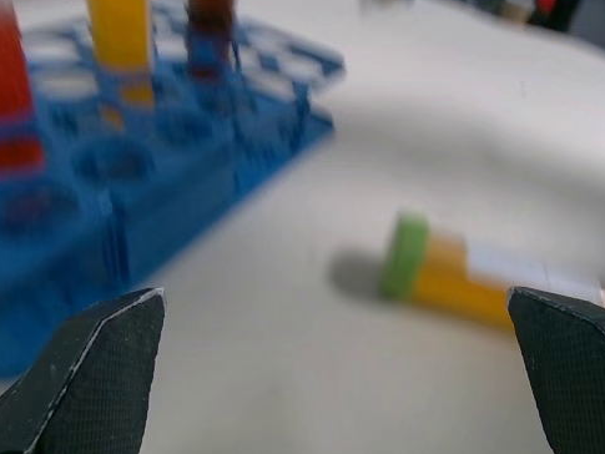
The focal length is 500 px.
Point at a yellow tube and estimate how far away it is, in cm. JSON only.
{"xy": [119, 5], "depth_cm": 21.4}
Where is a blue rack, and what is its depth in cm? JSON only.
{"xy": [1, 255], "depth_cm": 13.8}
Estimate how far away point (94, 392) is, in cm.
6.7
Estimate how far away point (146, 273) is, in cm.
19.4
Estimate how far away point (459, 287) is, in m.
0.192
